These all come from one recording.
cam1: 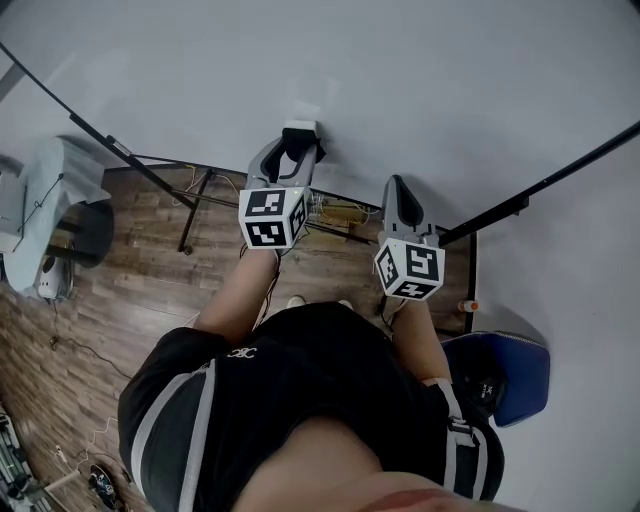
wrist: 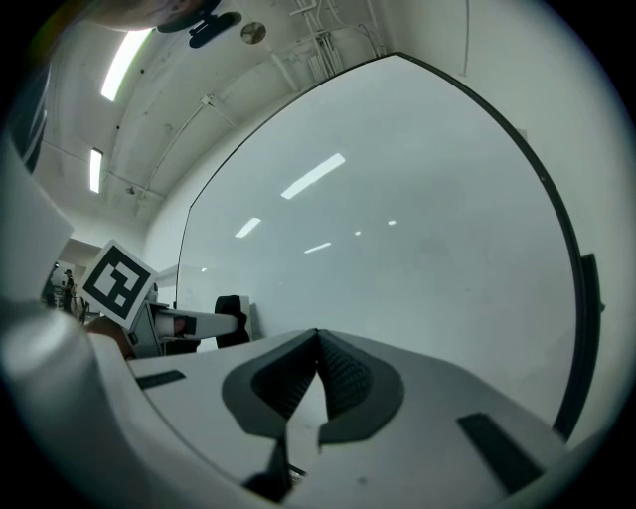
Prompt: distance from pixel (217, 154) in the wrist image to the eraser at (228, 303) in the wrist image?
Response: Best guess: 186.8 cm.

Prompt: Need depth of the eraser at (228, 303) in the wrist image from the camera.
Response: That's 18.4 cm.

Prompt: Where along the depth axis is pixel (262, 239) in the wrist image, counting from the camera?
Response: It's 23.6 cm away.

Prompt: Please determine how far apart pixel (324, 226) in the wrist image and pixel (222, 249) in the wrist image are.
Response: Estimated: 28.1 cm.

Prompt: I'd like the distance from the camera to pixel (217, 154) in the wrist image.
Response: Somewhere near 127.6 cm.

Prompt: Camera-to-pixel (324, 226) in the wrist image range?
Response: It's roughly 17.5 cm from the lens.

